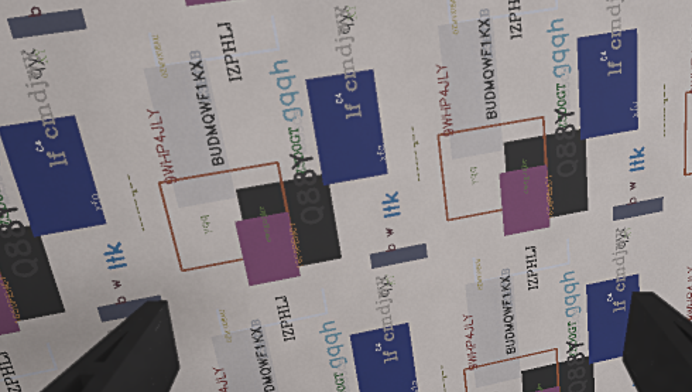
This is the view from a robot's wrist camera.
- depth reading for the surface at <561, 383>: 19.7 centimeters
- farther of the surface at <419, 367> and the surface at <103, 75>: The surface at <419, 367>
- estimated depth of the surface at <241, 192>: 16.8 centimeters
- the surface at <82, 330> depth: 17.3 centimeters
